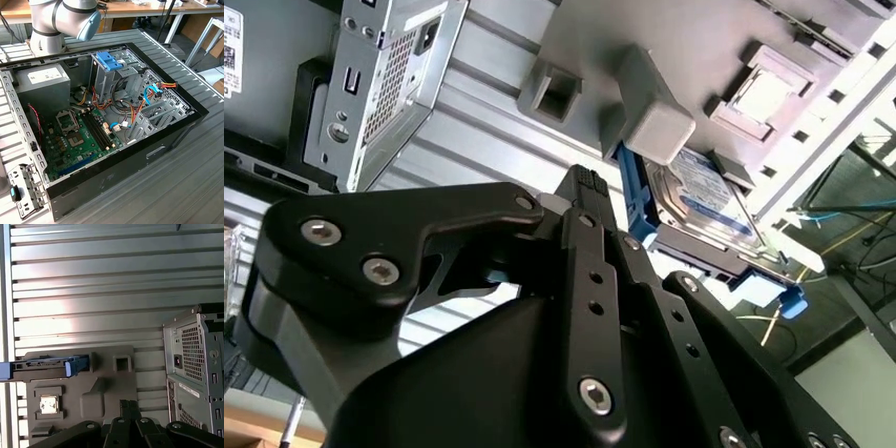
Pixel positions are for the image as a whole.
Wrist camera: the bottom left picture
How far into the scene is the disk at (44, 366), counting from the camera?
Approximately 0.220 metres

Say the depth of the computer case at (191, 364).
Approximately 0.264 metres

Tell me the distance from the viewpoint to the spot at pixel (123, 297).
Approximately 0.379 metres

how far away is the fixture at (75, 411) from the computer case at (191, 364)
Approximately 0.235 metres

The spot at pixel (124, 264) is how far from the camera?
Approximately 0.384 metres

